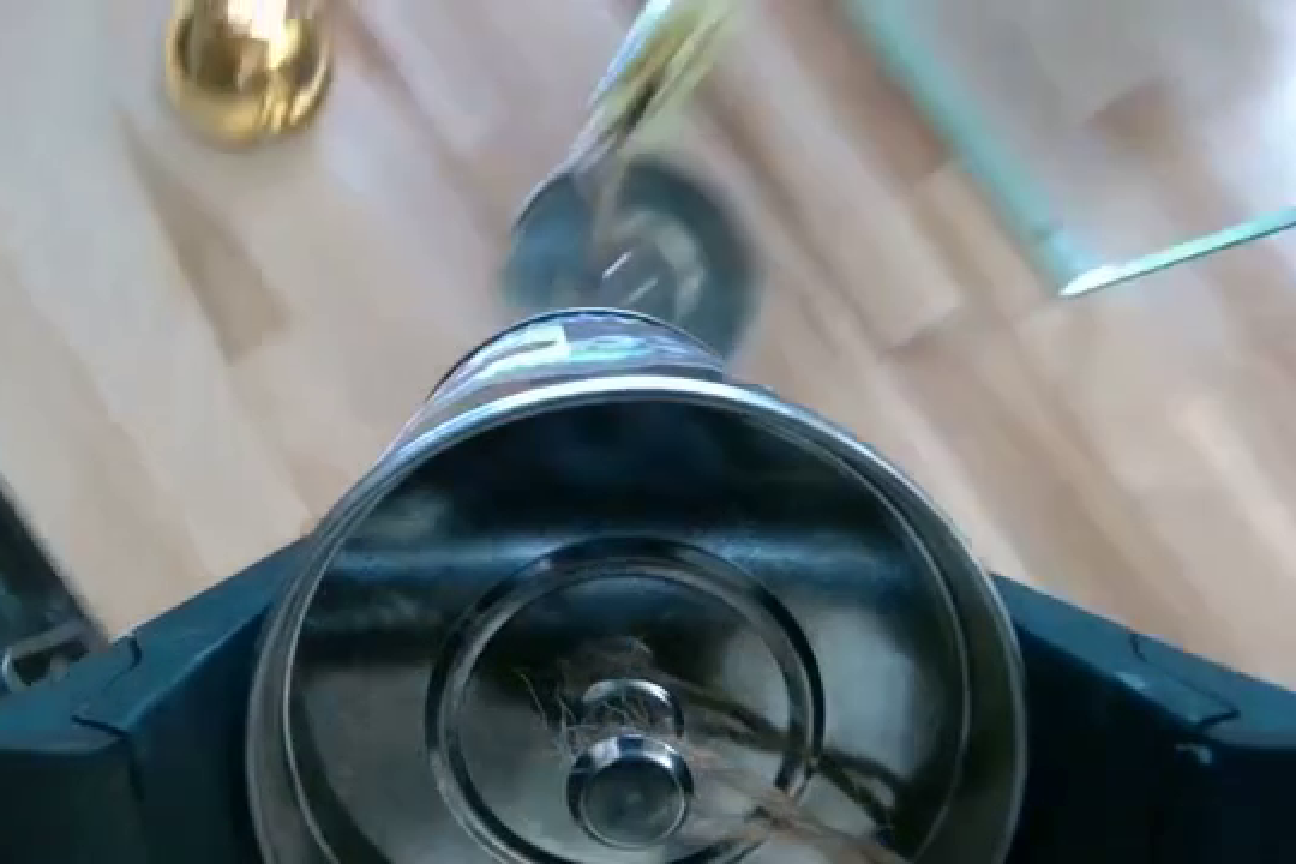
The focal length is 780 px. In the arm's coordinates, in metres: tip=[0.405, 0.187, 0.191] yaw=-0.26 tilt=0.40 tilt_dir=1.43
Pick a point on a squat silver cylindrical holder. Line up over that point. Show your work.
Squat silver cylindrical holder: at (639, 610)
Where the gripper would land: (622, 563)
Offset right in the picture ≈ 0.000 m
Offset up in the picture ≈ 0.000 m
Picture right, in the arm's axes = (cos(yaw), sin(yaw)) = (cos(-0.26), sin(-0.26)) = (0.966, -0.257)
Picture up, in the arm's axes = (-sin(yaw), cos(yaw)) = (0.257, 0.966)
Move = offset right × picture right + offset up × picture up = 0.000 × (0.966, -0.257) + 0.000 × (0.257, 0.966) = (0.000, 0.000) m
Goal = tip + move = (0.405, 0.187) + (0.000, 0.000) = (0.405, 0.187) m
Length of the move = √(0.000² + 0.000²) = 0.000 m
Lined up before the move (within 0.02 m)? 0.000 < 0.02, so yes
